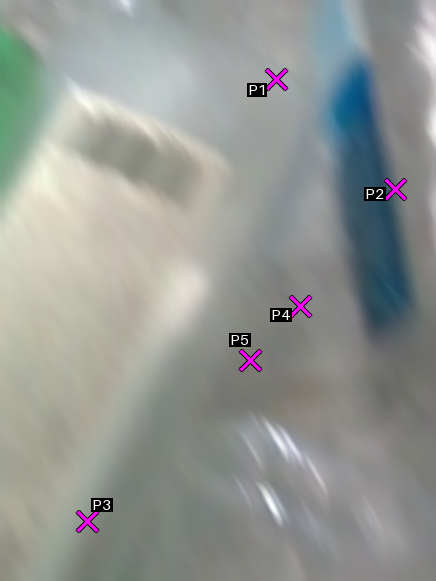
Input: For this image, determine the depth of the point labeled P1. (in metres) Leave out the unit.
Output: 0.238
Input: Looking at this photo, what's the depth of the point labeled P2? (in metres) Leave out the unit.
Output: 0.200
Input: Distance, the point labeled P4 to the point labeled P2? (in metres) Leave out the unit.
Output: 0.038
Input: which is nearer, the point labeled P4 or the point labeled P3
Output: point labeled P3
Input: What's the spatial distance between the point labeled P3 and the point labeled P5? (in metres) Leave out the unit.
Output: 0.077
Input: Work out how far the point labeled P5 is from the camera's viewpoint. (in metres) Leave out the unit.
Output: 0.209
